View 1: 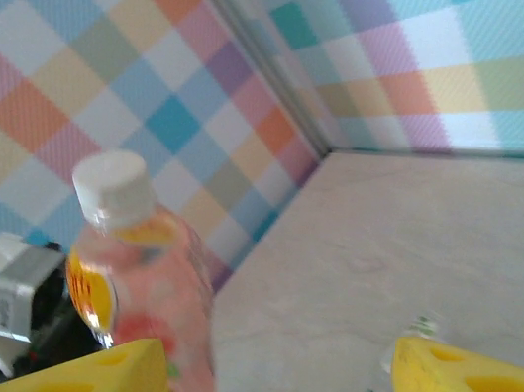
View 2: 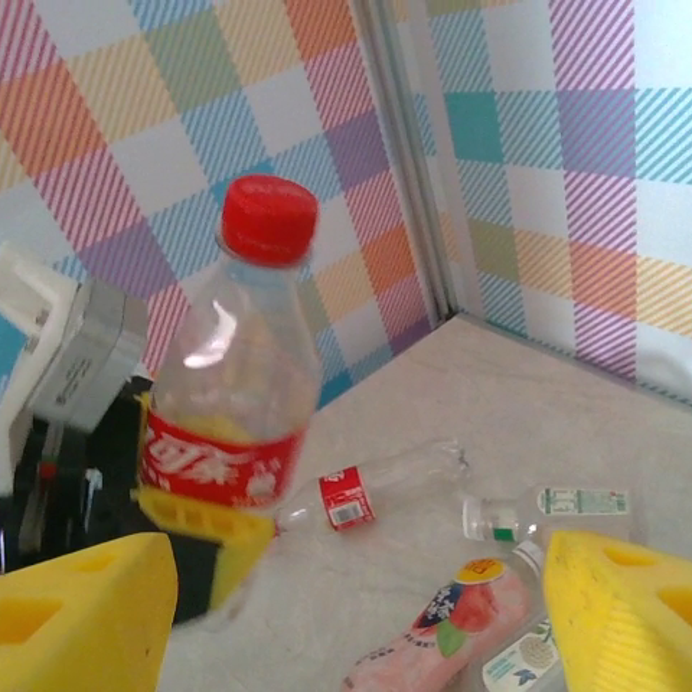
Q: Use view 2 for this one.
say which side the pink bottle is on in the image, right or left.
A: right
